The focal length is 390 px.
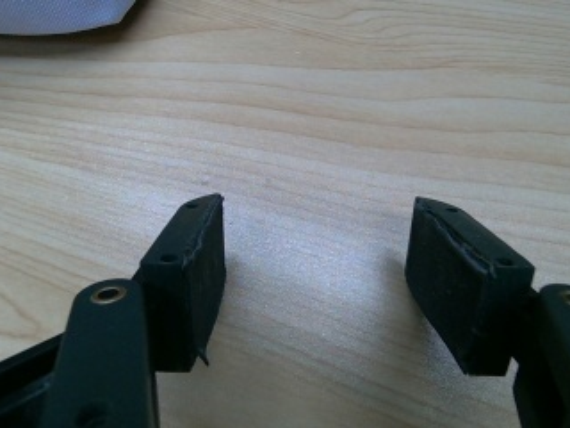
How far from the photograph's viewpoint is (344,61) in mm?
151

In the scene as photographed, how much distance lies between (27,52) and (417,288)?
0.167m

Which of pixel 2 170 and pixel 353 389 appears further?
pixel 2 170

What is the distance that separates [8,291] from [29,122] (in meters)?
0.062

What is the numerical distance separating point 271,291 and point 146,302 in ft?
0.142

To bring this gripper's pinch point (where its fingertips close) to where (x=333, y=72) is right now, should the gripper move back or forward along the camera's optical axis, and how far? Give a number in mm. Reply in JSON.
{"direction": "forward", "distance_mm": 35}

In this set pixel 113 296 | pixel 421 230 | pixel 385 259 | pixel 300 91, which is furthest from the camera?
pixel 300 91

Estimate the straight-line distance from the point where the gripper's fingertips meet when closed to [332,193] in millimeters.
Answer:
16

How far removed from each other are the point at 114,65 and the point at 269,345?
12.1 cm

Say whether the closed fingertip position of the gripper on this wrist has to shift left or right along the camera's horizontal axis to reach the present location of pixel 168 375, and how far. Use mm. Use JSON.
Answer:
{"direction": "left", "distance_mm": 37}

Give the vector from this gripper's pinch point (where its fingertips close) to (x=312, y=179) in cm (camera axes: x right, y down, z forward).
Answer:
(0.0, -1.7, 1.1)

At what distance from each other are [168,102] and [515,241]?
0.123m

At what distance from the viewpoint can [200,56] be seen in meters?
0.152

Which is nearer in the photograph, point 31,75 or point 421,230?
point 421,230

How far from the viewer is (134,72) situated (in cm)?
14.7

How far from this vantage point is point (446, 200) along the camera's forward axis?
0.394 feet

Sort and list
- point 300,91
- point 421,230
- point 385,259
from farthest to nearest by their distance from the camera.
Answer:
1. point 300,91
2. point 385,259
3. point 421,230

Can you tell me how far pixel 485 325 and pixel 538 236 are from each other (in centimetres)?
6.3

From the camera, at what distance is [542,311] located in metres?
0.063

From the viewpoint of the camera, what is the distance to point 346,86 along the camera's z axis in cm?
14.4

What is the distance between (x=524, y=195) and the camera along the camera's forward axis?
12.1 cm

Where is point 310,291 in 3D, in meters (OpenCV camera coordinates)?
(0.007, 0.021, 0.105)

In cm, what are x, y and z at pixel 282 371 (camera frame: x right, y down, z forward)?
(-0.1, 3.9, 9.5)

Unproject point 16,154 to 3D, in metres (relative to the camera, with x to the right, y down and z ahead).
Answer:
(-0.089, -0.020, 0.127)

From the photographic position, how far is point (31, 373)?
6.2 centimetres

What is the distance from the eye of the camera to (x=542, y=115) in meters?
0.138

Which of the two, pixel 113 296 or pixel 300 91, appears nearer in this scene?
pixel 113 296
